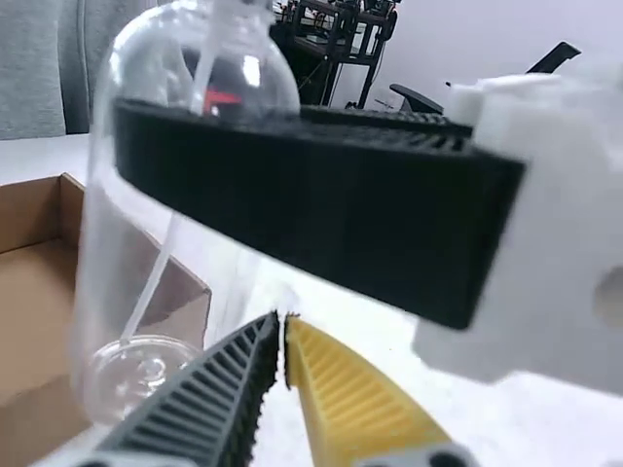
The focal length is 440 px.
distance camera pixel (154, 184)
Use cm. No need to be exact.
7 cm.

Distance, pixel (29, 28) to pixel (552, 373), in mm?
494 mm.

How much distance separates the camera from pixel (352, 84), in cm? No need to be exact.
233 cm.

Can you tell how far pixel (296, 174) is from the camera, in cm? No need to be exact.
6 cm.

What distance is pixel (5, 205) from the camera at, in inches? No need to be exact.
11 in.

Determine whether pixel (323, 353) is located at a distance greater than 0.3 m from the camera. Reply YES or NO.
NO.

